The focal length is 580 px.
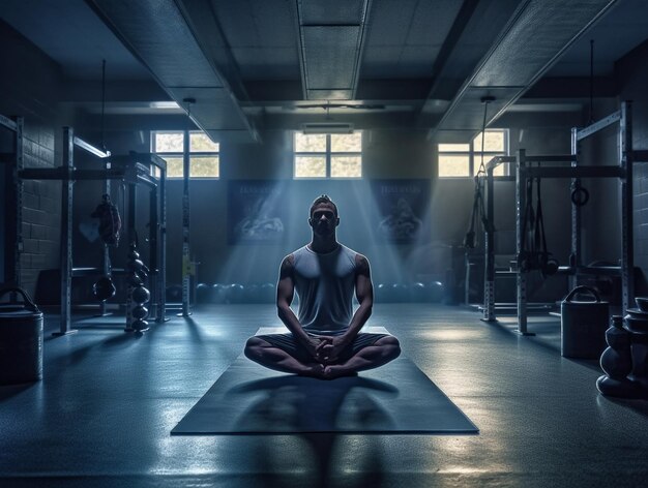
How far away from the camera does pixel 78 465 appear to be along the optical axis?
1.87 metres

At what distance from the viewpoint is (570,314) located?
4121 millimetres

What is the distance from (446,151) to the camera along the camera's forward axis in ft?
34.5

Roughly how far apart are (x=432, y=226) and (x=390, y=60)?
11.2ft

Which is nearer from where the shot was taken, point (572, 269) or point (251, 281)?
point (572, 269)

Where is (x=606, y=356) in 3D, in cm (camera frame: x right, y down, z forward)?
(143, 57, 295)

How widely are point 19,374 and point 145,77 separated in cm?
626

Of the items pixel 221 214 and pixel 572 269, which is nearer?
pixel 572 269

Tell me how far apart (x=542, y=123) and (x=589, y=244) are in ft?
7.33

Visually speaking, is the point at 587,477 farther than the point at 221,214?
No

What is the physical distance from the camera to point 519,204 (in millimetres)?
5617

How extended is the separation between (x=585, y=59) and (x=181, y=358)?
6879 millimetres

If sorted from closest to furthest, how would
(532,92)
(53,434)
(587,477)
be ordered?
1. (587,477)
2. (53,434)
3. (532,92)

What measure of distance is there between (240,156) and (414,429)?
8.71 meters

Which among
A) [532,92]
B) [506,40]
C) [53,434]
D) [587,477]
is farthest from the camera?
[532,92]

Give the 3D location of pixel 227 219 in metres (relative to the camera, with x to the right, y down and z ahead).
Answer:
(-1.73, -0.43, 10.42)

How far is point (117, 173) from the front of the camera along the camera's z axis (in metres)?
5.29

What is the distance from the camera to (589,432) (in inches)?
89.0

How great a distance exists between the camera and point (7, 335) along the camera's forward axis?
10.5ft

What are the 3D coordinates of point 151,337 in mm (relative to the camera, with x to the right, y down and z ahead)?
(-1544, 839, 5227)

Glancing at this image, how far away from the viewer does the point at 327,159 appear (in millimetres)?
10570

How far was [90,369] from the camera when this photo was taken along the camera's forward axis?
368cm

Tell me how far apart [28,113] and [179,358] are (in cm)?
529
